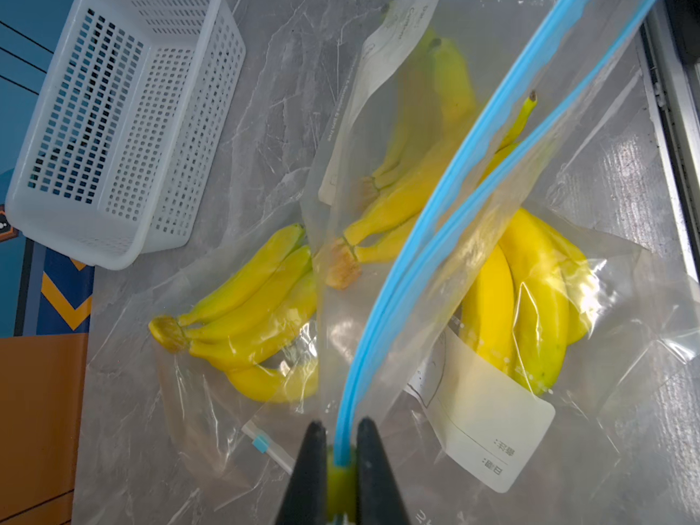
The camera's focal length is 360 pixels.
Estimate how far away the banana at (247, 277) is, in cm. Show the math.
Actual size ~ 15.0 cm
Edges: (195, 323), (304, 229)
Apparent size = sqrt((304 - 195)**2 + (323 - 229)**2) = 144 px
Depth = focal length * actual size / apparent size = 360 * 15.0 / 144 = 37.5 cm
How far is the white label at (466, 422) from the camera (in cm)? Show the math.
Actual size ~ 7.0 cm
Edges: (445, 451), (503, 373)
Apparent size = sqrt((503 - 445)**2 + (451 - 373)**2) = 97 px
Depth = focal length * actual size / apparent size = 360 * 7.0 / 97 = 26.0 cm
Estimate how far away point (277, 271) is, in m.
0.395
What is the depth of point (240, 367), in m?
0.384
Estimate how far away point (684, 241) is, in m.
0.304
